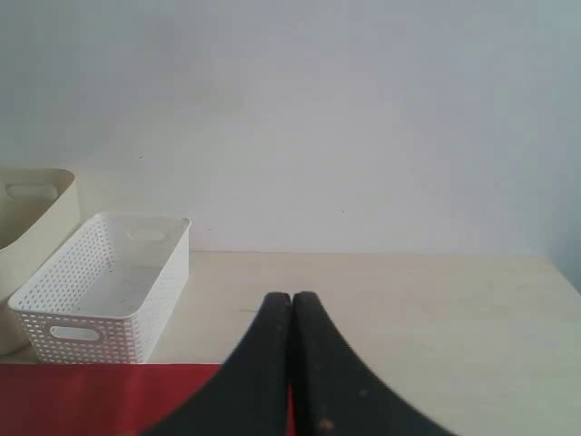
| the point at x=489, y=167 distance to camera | 64 cm |
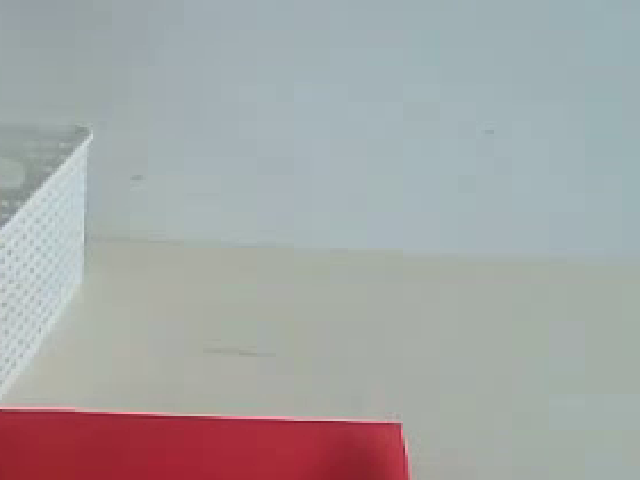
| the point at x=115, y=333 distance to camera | 59 cm |
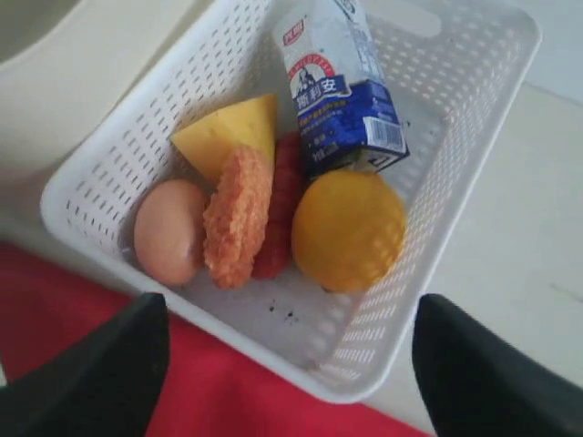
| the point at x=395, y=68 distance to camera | 29 cm |
